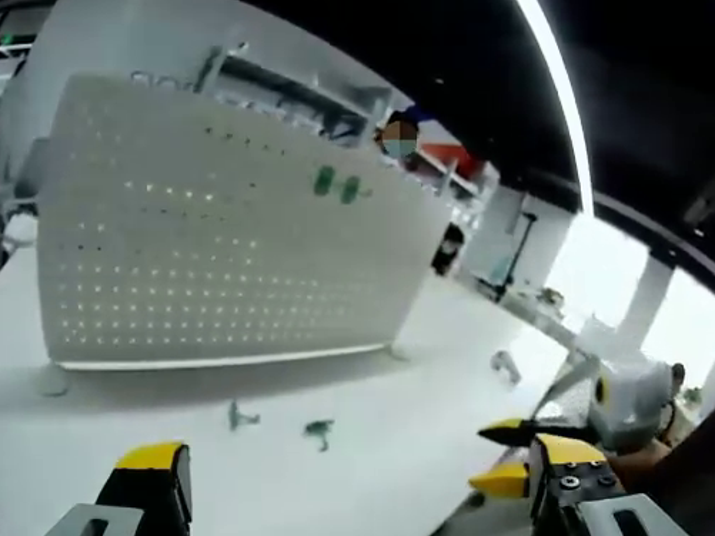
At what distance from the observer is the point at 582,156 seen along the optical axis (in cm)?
263.9

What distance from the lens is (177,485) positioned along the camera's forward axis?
0.066 meters

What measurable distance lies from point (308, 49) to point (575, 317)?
217.63 inches

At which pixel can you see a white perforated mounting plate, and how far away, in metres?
(210,245), 0.359 metres

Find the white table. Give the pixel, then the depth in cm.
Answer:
[367, 382], 54.7 cm

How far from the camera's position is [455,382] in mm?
672

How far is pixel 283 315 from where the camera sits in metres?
0.484

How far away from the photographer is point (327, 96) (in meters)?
2.352

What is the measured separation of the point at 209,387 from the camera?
0.377m

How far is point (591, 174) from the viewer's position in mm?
3395

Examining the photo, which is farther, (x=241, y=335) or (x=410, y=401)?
(x=410, y=401)

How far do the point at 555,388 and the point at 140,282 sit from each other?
1191 mm

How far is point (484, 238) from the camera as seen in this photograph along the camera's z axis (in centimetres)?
518.3

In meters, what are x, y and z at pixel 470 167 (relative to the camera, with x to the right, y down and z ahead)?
(1.862, -1.717, 4.649)

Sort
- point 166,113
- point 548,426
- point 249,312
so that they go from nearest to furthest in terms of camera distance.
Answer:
point 548,426, point 166,113, point 249,312

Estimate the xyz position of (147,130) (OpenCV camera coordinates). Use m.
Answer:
(-0.226, -0.159, 0.249)

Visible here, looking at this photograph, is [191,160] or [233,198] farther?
[233,198]

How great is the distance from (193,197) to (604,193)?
17.596 ft

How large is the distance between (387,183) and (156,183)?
1.174 feet
